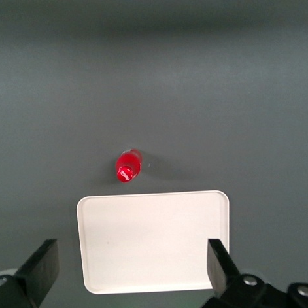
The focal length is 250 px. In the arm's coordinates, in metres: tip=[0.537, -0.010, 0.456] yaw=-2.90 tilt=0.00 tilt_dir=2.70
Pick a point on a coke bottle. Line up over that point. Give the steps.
Coke bottle: pixel (129, 166)
Going straight down, the gripper lands at: (143, 154)
Offset right in the picture ≈ -0.024 m
Offset up in the picture ≈ -0.004 m
Picture right, in the arm's axes = (cos(yaw), sin(yaw)) = (cos(-2.90), sin(-2.90)) = (-0.971, -0.239)
Picture up, in the arm's axes = (-sin(yaw), cos(yaw)) = (0.239, -0.971)
Move = offset right · picture right + offset up · picture up = -0.024 · (-0.971, -0.239) + (-0.004) · (0.239, -0.971) = (0.022, 0.010) m
Target = tip + move = (0.537, -0.010) + (0.022, 0.010) = (0.559, 0.000) m
Distance to move = √(0.022² + 0.010²) = 0.024 m
Lined up before moving (within 0.02 m)? 0.024 ≥ 0.02, so no
